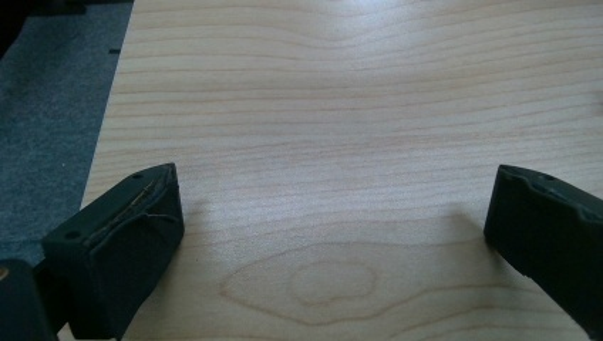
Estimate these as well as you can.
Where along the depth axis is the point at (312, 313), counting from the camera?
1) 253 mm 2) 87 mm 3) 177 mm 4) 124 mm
2
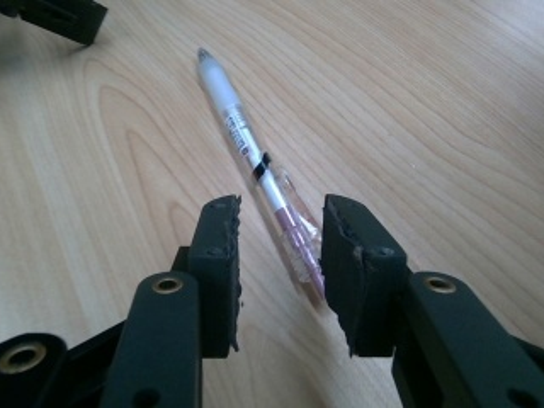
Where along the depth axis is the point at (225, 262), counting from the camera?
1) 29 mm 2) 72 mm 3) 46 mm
2
